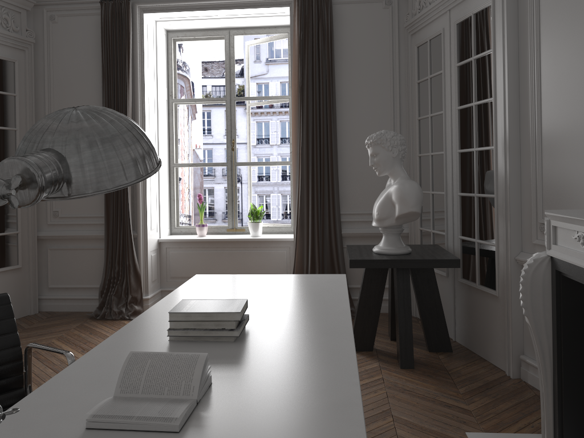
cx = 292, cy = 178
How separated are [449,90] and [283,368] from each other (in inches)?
121

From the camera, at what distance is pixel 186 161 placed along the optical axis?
8.51 m

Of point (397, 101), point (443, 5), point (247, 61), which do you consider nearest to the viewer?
point (443, 5)

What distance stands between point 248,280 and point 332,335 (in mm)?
1086

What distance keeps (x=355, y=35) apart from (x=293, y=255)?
2321 millimetres

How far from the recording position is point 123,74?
5.00 metres

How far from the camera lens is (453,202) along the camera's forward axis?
13.1 feet

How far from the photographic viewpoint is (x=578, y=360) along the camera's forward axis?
7.46 feet

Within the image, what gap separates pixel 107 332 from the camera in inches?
173

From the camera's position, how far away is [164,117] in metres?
5.62

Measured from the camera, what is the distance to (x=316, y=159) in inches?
188

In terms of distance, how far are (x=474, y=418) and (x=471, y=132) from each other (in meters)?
1.95

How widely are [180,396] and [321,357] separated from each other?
0.50 metres

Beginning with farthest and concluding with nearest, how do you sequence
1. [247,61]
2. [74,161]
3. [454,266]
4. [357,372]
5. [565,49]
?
1. [247,61]
2. [454,266]
3. [565,49]
4. [357,372]
5. [74,161]

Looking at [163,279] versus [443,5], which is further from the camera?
[163,279]

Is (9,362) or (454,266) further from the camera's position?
(454,266)

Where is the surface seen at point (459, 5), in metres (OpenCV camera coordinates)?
(1.28, -1.32, 3.85)

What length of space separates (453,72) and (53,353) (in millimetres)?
3803

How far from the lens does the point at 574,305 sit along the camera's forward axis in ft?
7.46

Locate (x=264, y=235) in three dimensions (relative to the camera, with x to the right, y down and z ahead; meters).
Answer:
(-0.30, 0.63, 5.56)

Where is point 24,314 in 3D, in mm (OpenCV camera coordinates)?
(-2631, 1341, 4953)

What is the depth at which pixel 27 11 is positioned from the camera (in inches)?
201

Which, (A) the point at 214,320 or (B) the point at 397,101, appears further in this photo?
(B) the point at 397,101
